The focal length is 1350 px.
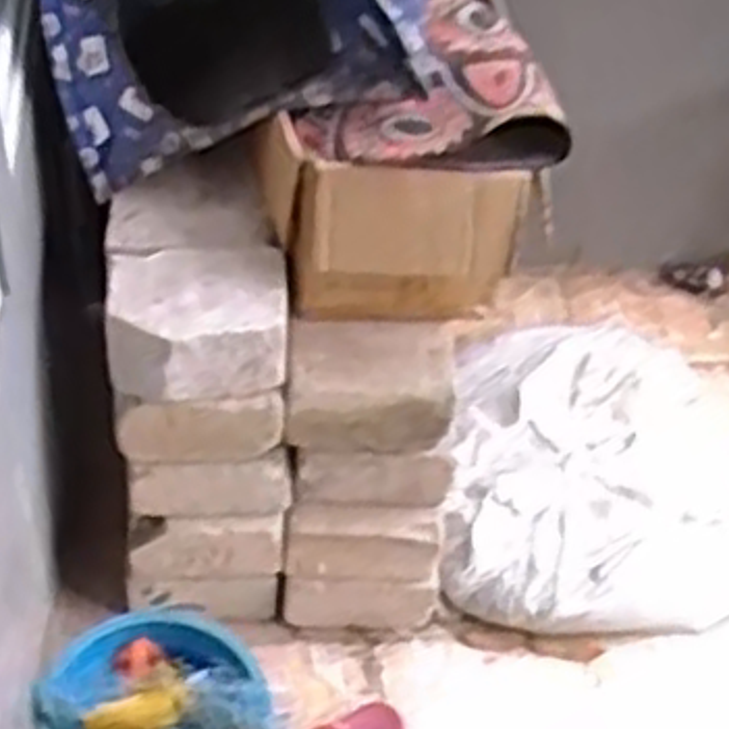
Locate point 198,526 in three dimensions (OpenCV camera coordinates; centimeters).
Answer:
(-20.3, 19.7, 163.2)

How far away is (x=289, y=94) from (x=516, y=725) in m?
0.82

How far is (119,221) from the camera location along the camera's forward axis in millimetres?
1578

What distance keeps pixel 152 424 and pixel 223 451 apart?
8.7 cm

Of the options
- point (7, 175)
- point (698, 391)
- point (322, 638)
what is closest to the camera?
point (7, 175)

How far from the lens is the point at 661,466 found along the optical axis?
1.86 meters

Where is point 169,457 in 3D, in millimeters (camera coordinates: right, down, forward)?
(-229, 109, 1568)

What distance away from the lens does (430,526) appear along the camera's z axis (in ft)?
5.49

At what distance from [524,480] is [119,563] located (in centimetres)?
55.2

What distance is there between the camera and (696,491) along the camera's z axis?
1844 millimetres

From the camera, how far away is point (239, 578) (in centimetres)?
168.2

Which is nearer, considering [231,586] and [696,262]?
[231,586]

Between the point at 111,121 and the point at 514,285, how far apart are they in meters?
0.90

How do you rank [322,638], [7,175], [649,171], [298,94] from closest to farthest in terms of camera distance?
[7,175] < [298,94] < [322,638] < [649,171]

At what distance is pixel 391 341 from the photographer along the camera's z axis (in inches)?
62.67

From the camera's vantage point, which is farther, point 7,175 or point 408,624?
point 408,624

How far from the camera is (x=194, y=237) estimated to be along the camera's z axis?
1.59 m

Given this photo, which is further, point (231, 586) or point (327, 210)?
point (231, 586)

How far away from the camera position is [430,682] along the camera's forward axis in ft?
5.60

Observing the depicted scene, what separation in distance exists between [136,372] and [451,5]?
599mm

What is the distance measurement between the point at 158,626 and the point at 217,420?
0.24 metres

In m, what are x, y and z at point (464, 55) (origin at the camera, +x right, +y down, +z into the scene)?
(0.111, -0.348, 1.614)

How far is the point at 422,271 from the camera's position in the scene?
5.076 feet
